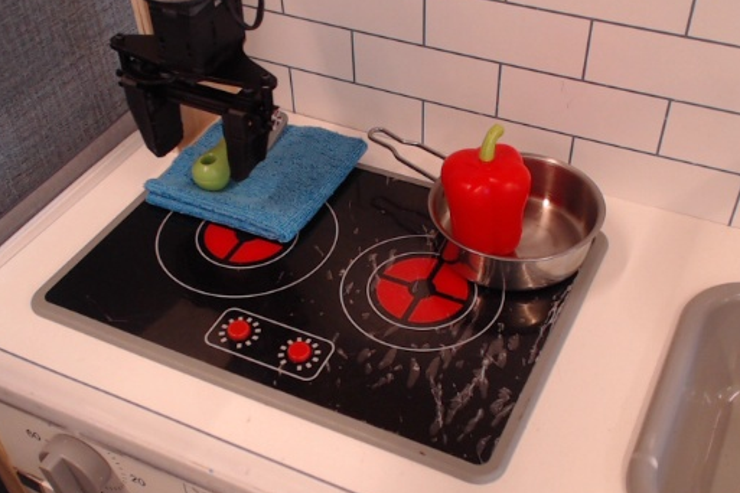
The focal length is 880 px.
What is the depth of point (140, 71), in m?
0.490
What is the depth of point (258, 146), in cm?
51.0
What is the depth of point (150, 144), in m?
0.517
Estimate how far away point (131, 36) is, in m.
0.490
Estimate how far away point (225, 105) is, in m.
0.481
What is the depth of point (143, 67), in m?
0.489
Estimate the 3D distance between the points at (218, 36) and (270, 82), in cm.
3.9
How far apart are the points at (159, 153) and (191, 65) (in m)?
0.076
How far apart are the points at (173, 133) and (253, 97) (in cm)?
8.1
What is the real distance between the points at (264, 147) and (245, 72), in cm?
5.4
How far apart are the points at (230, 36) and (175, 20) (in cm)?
3.8
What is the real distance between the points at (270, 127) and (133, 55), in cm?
8.5
